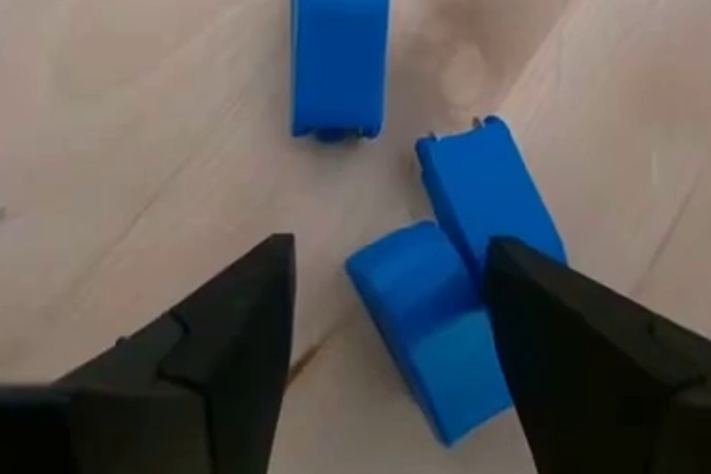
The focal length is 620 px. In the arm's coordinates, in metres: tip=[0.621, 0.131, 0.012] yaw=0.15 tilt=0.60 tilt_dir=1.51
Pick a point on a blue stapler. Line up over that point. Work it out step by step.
Blue stapler: pixel (448, 266)
Where the gripper would land: (401, 266)
Gap right in the image ≈ 0.008 m
Gap up in the image ≈ 0.000 m
Image right, in the arm's axes = (cos(yaw), sin(yaw)) = (cos(0.15), sin(0.15)) = (0.989, 0.149)
Image up, in the arm's axes = (-sin(yaw), cos(yaw)) = (-0.149, 0.989)
Move = gap right × image right + gap up × image up = 0.008 × (0.989, 0.149) + 0.000 × (-0.149, 0.989) = (0.008, 0.001) m
New position = tip + move = (0.621, 0.131) + (0.008, 0.001) = (0.629, 0.132) m
Length of the move = √(0.008² + 0.001²) = 0.008 m
Already lined up (within 0.02 m)? 0.008 < 0.02, so yes
